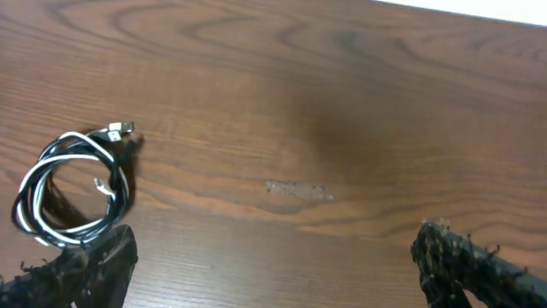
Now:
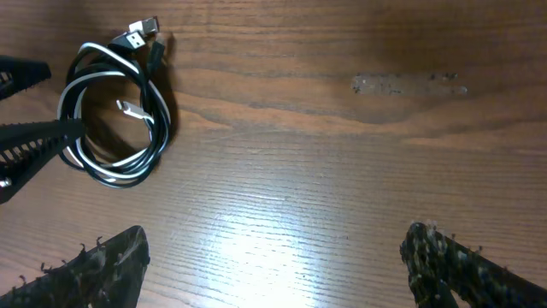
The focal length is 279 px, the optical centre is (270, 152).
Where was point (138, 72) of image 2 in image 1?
[112, 159]
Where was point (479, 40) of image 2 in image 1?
[338, 169]
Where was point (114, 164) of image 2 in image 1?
[67, 230]
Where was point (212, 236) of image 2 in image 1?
[144, 301]
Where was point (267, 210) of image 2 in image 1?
[195, 277]
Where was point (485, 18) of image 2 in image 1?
[341, 157]
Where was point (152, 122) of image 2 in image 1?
[113, 198]
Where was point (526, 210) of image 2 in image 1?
[368, 278]
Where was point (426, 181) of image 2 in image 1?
[310, 256]
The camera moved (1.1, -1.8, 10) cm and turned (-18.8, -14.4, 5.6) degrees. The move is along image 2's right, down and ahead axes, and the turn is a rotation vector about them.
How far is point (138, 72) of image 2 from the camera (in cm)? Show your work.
Match in image 1: (112, 159)
Lens distortion: small
Without the rotation = (112, 159) rotated by (18.8, 14.4, -5.6) degrees = (188, 80)
Shift in x = 188 − 138 = 50 px
Pixels from centre = 188 − 270 = -82 px
Depth = (focal length × move right − pixels from centre × move ahead) / shift = (279 × 1.1 − (-82) × 10) / 50 = (306.9 − (-820)) / 50 = 1126.9 / 50 = 22.5 cm
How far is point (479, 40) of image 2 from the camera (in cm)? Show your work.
Match in image 1: (338, 169)
Lens distortion: small
Without the rotation = (338, 169) rotated by (18.8, 14.4, -5.6) degrees = (421, 60)
Shift in x = 421 − 479 = -58 px
Pixels from centre = 421 − 270 = 151 px
Depth = (focal length × move right − pixels from centre × move ahead) / shift = (279 × 1.1 − 151 × 10) / (-58) = (306.9 − 1510) / (-58) = -1203.1 / (-58) = 20.7 cm
